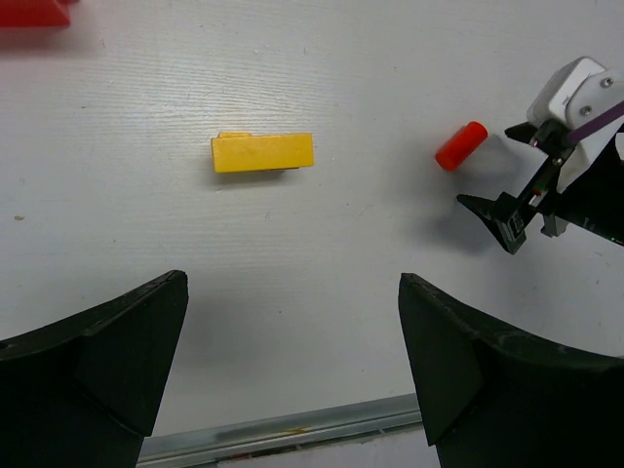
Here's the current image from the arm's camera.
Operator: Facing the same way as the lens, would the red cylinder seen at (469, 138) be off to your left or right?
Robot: Right.
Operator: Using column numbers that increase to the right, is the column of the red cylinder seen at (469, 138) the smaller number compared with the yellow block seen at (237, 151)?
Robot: No.
